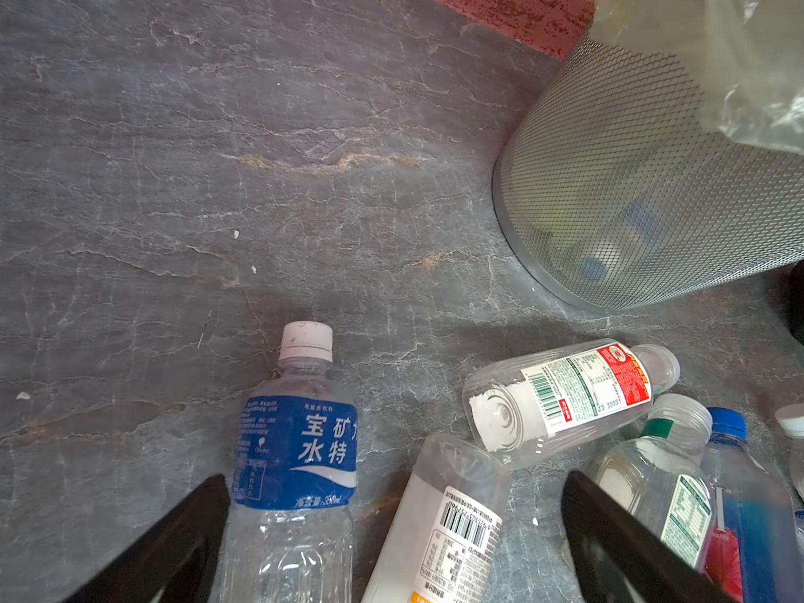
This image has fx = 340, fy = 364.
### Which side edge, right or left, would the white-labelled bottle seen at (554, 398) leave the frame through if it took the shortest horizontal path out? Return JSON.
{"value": "right"}

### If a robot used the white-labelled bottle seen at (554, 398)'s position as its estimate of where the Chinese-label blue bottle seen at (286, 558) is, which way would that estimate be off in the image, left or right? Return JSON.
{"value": "right"}

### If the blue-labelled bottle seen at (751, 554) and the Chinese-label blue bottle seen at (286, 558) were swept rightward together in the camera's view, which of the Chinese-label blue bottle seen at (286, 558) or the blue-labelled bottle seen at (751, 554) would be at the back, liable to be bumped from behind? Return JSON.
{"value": "the Chinese-label blue bottle"}

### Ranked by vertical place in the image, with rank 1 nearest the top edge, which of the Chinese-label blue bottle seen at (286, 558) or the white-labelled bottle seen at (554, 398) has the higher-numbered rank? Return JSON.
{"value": "the Chinese-label blue bottle"}

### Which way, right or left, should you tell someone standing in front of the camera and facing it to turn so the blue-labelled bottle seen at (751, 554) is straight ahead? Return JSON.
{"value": "left"}

